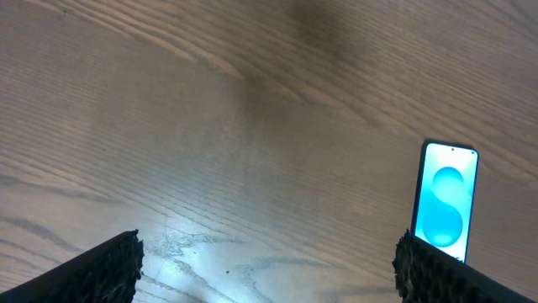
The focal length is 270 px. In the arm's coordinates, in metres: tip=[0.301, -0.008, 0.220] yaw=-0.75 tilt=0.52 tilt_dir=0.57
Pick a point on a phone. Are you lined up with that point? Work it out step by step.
Phone: pixel (449, 160)
Where the gripper would land: (242, 189)
Gap right in the image ≈ 0.261 m
Gap up in the image ≈ 0.037 m
Image right, in the arm's axes = (cos(yaw), sin(yaw)) = (cos(-0.75), sin(-0.75)) = (0.732, -0.682)
Image up, in the arm's axes = (-sin(yaw), cos(yaw)) = (0.682, 0.732)
Move = gap right * image right + gap up * image up = 0.261 * (0.732, -0.682) + 0.037 * (0.682, 0.732) = (0.216, -0.151) m
New position = tip + move = (0.301, -0.008) + (0.216, -0.151) = (0.517, -0.159) m
Length of the move = sqrt(0.216^2 + (-0.151)^2) = 0.264 m
Lined up (within 0.02 m)? 0.264 >= 0.02, so no
